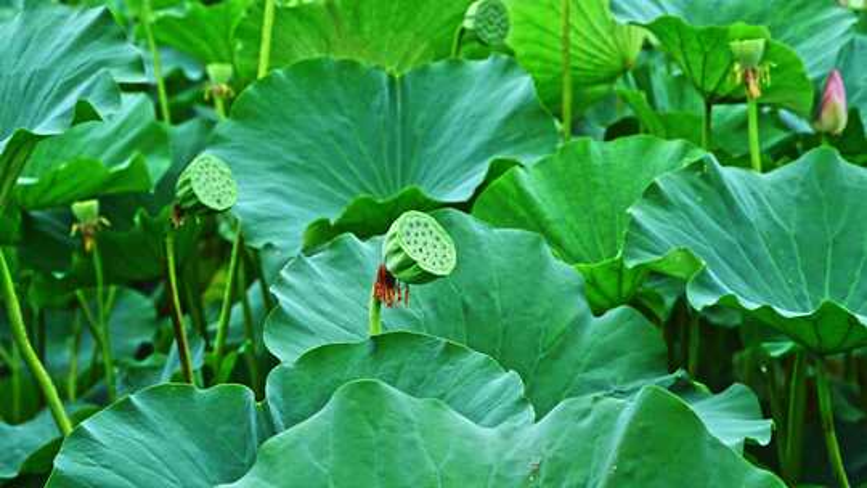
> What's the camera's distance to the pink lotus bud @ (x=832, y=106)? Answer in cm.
About 330.8 cm.
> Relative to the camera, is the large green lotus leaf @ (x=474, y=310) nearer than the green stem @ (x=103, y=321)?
Yes.
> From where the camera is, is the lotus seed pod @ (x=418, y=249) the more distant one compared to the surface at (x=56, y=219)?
No.
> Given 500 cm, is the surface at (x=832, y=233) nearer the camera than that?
Yes.
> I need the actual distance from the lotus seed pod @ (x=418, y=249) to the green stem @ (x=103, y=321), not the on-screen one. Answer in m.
About 1.177 m.
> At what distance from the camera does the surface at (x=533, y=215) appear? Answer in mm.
About 3084 mm.
